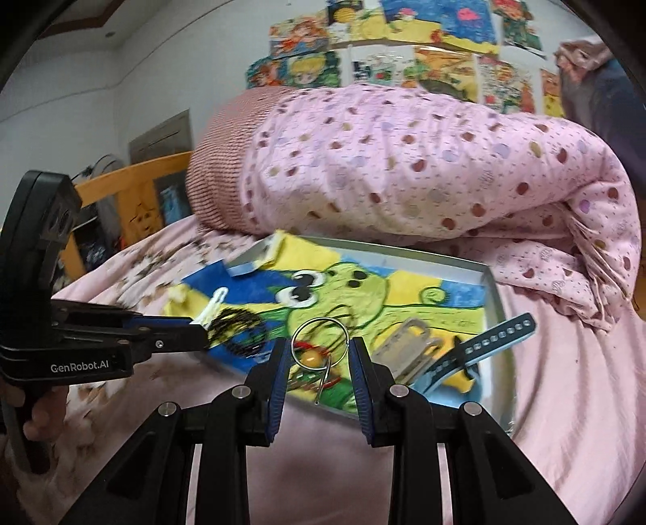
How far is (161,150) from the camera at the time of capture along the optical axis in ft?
4.353

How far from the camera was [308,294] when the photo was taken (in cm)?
31.9

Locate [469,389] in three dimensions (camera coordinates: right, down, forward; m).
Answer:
(0.120, 0.086, 0.158)

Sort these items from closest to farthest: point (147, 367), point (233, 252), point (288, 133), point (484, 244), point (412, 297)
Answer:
point (147, 367) → point (412, 297) → point (484, 244) → point (288, 133) → point (233, 252)

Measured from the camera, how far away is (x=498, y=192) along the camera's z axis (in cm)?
22.1

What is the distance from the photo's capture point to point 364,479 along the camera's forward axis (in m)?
0.126

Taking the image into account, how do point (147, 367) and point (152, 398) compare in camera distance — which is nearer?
point (152, 398)

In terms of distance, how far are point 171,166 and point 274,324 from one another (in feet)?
1.892

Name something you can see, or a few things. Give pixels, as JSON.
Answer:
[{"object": "metal key ring", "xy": [319, 343]}]

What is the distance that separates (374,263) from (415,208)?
4.11 inches

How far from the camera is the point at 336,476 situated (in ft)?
0.426

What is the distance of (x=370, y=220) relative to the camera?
0.331 meters

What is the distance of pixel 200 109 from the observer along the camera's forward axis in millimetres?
1084

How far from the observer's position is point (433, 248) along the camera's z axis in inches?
14.12

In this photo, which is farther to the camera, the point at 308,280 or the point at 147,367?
the point at 308,280

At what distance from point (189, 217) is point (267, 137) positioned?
32.2 centimetres

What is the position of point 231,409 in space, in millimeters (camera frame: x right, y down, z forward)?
(-28, 41, 69)

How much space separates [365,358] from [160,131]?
1941 mm
